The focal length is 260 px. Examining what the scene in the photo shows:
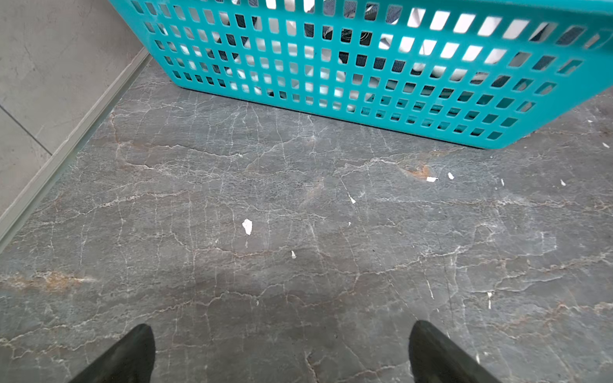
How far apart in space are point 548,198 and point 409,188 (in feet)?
0.292

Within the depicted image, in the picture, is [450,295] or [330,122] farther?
[330,122]

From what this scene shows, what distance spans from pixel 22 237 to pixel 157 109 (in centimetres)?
12.8

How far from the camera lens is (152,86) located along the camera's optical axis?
234 mm

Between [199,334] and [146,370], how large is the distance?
0.147 ft

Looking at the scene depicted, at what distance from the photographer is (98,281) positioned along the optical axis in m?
0.139

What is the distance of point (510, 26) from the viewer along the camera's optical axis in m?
0.127

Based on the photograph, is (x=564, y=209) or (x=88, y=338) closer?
(x=88, y=338)

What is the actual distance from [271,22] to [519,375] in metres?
0.211

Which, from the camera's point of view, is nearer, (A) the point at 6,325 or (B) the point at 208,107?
(A) the point at 6,325

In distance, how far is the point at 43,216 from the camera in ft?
0.522

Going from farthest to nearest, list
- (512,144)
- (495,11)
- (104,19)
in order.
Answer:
1. (104,19)
2. (512,144)
3. (495,11)

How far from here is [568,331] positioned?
14.3 cm

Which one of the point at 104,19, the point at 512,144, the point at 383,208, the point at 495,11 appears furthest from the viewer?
the point at 104,19

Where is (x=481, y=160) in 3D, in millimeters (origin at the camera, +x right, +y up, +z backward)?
(125, 21, -203)

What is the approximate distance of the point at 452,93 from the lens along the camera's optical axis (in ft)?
0.540

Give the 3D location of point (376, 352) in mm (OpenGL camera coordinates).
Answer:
(34, -74, -131)

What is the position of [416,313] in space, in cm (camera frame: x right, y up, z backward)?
(5.7, -6.0, -14.3)

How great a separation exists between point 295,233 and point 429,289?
0.080 metres

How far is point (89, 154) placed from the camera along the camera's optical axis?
189 millimetres

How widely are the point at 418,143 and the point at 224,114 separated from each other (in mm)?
158

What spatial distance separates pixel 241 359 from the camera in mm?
125

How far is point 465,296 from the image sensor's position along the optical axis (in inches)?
5.87
